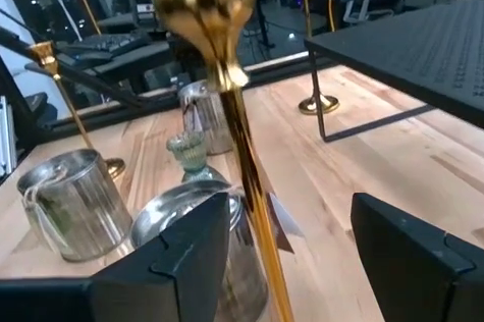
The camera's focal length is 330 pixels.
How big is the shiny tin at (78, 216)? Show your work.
Real size ~ 11.5 cm
Edge pixels: (51, 158), (98, 257)
Apparent size = sqrt((98 - 51)**2 + (257 - 158)**2) = 110 px
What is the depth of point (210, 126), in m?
0.46
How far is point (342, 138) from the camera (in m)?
0.45
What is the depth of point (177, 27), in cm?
7.2
